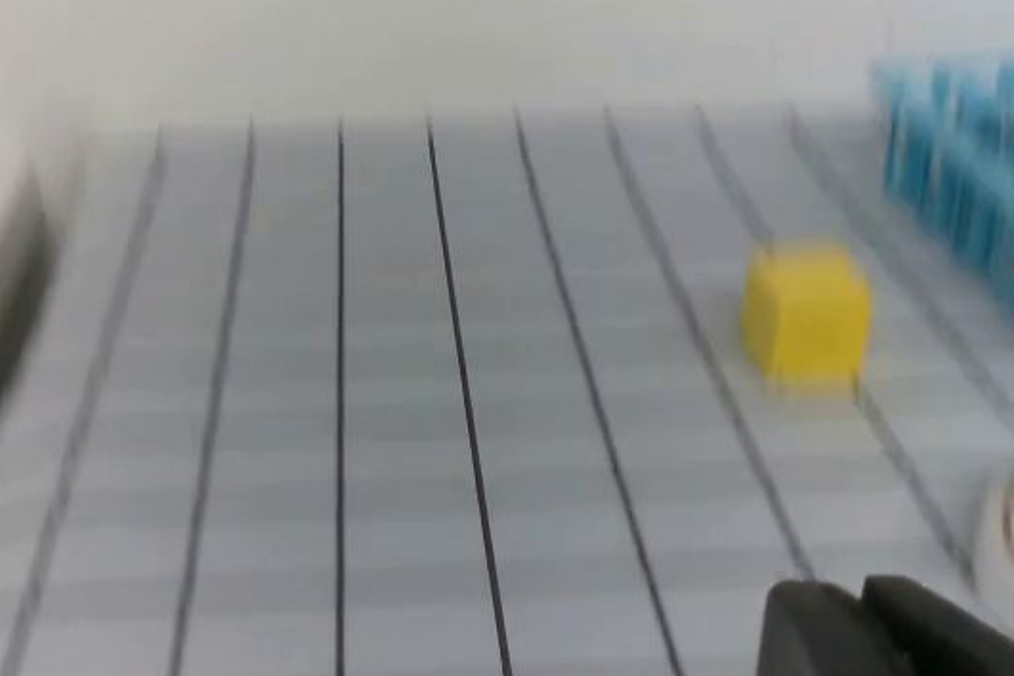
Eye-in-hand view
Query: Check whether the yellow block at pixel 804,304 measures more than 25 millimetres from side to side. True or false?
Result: true
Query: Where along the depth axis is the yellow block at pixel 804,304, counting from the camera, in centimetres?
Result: 46.0 centimetres, roughly.
